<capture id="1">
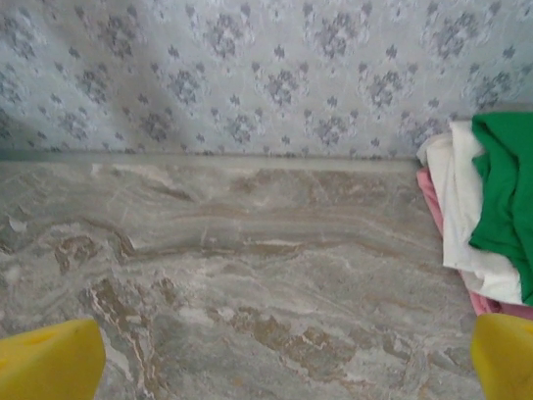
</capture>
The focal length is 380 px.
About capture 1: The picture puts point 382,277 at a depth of 39.2 cm.
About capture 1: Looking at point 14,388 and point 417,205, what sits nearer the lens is point 14,388.
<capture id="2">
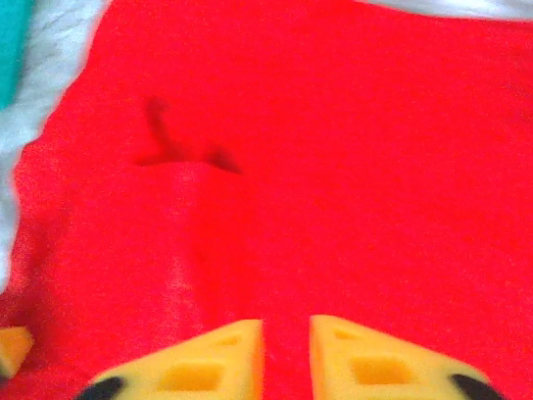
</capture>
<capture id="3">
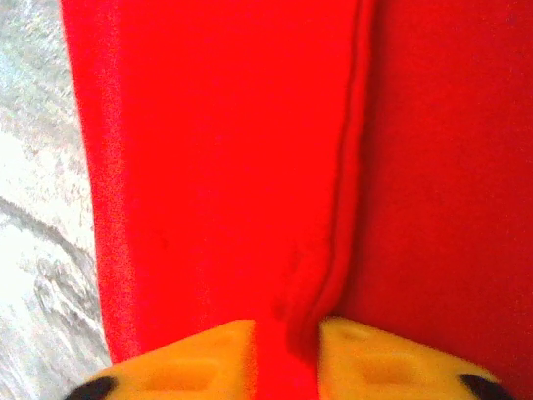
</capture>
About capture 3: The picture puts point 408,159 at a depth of 6.9 cm.
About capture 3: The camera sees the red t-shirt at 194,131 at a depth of 10.2 cm.
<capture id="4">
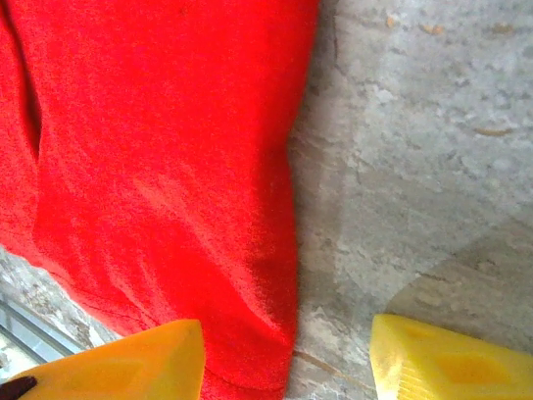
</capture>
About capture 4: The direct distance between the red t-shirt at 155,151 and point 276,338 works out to 6.5 cm.
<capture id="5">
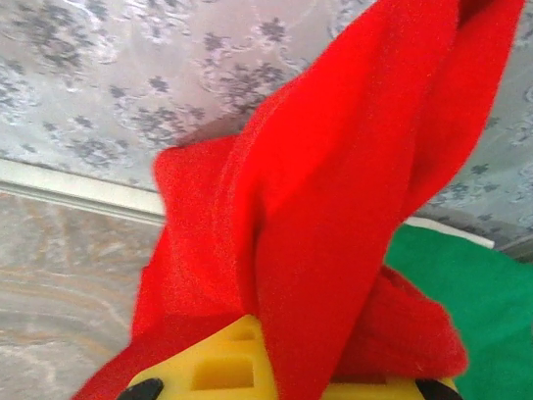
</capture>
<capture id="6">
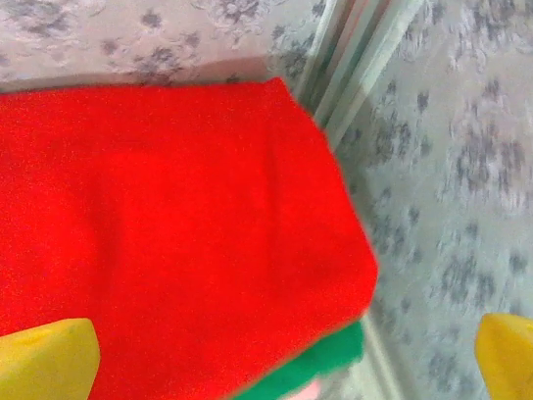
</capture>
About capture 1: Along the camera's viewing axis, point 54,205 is 48.9 cm out.
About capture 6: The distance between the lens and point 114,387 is 18.7 cm.
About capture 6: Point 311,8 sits 26.3 cm from the camera.
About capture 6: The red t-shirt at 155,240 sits 21.9 cm from the camera.
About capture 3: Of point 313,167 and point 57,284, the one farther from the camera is point 57,284.
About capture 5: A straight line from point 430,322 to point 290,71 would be 17.4 cm long.
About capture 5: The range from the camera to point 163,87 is 24.1 cm.
